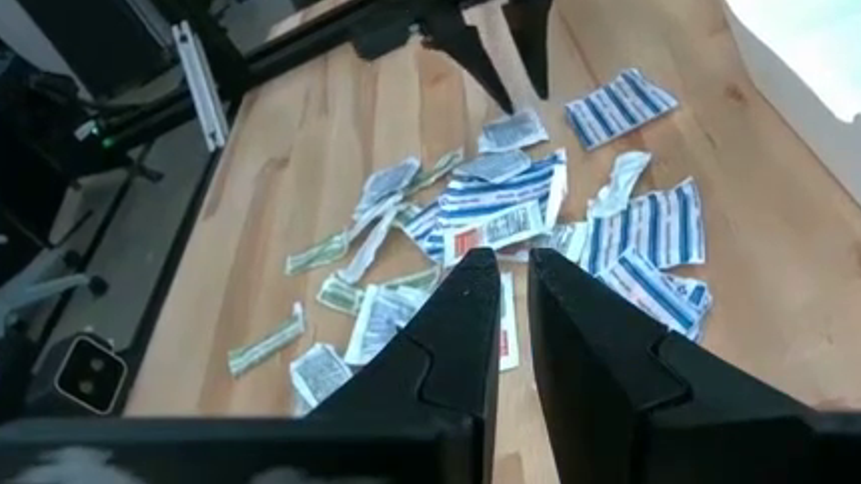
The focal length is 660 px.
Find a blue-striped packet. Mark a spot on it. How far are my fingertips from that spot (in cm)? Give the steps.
Where the fingertips would meet: pixel (525, 285), depth ≈ 10.9 cm
Blue-striped packet: pixel (629, 103), depth ≈ 43.2 cm
Ahead = object depth − fingertip depth = 43.2 − 10.9 = 32.3 cm
Right of the fingertips ≈ 10.0 cm
Down from the fingertips ≈ -6.6 cm
Straight-line distance = √(ahead² + right² + down²) = √(32.3² + 10.0² + (-6.6)²) = 34.5 cm
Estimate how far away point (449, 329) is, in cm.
7.5
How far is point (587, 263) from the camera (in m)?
0.35
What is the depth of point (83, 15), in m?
3.59
